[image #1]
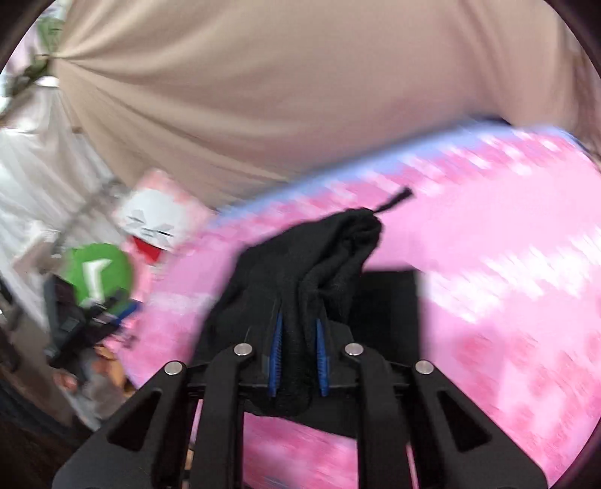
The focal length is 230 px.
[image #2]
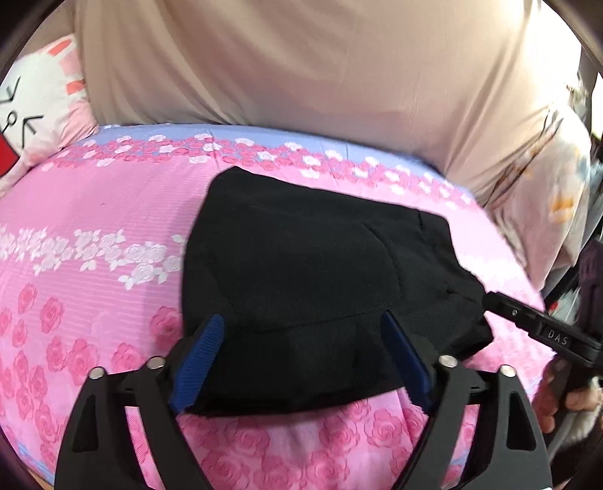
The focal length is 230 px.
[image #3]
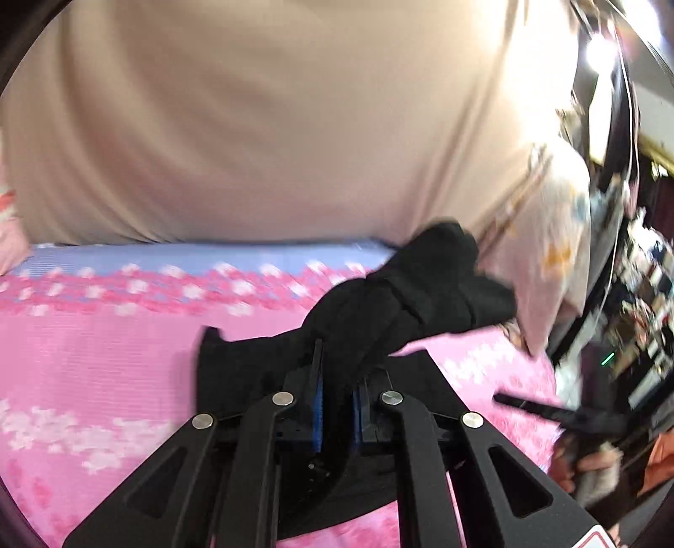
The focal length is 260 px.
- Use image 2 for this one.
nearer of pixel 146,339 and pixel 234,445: pixel 234,445
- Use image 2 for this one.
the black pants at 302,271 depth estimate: 17.1cm
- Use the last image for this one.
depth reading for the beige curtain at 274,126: 35.5cm
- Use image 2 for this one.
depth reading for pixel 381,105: 43.1cm
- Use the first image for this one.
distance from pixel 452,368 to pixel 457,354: 1.6cm
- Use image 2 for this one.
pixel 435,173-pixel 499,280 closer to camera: pixel 499,280
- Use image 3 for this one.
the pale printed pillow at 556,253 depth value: 50.3cm
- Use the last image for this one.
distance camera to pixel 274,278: 48.7cm
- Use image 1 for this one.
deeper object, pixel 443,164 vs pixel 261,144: pixel 261,144
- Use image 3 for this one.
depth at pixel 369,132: 42.0cm
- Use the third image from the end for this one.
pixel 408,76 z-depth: 32.4cm
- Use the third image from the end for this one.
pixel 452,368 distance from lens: 16.7cm
